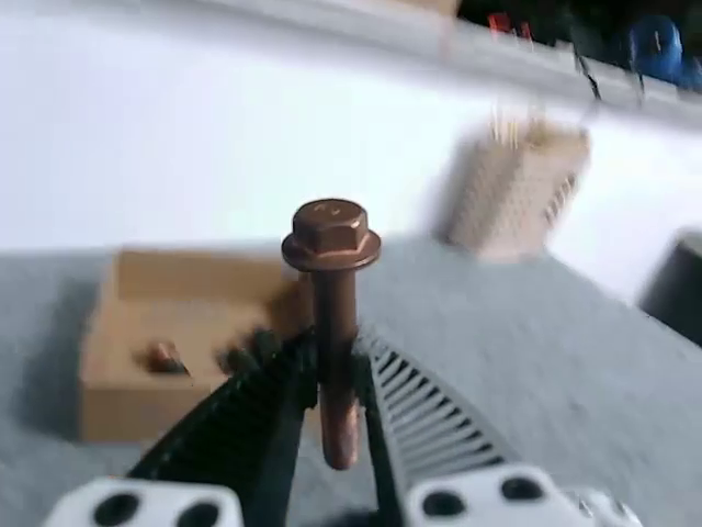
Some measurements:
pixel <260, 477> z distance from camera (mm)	84
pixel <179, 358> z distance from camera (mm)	360
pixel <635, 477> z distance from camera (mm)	374
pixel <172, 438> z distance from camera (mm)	89
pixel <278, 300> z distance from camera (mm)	439
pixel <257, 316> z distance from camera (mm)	429
